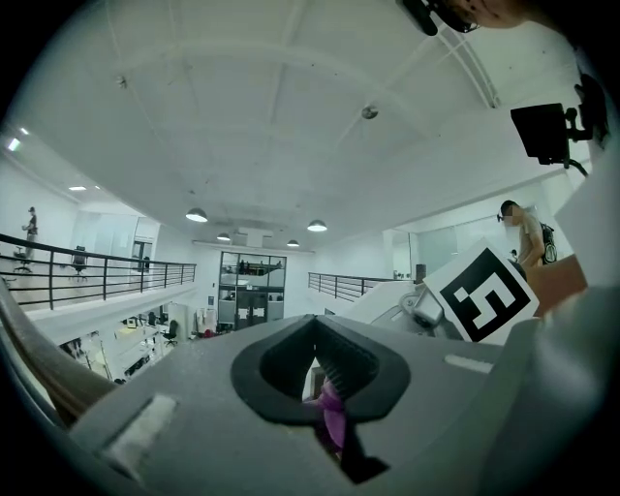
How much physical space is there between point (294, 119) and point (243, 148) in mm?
1243

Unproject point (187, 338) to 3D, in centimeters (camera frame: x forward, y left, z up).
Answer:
(468.9, 558.1, -430.1)

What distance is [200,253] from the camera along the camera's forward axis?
577.3cm

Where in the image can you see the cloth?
(332,425)

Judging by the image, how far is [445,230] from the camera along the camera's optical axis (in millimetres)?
3052

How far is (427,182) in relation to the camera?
1970 mm

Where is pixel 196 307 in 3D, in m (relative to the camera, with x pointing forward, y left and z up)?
(5.255, 5.179, -2.895)

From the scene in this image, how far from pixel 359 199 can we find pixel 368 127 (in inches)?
74.19

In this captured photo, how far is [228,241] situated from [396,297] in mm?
6700

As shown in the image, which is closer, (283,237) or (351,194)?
(351,194)

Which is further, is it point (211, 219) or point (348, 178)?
point (211, 219)

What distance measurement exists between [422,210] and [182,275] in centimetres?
749.4

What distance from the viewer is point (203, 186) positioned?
11.615 ft

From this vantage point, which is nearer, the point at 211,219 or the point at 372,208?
the point at 372,208

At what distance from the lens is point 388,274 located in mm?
3231

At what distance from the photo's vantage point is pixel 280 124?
6.941 ft

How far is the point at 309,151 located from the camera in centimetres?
273.7

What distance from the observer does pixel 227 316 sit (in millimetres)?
6004
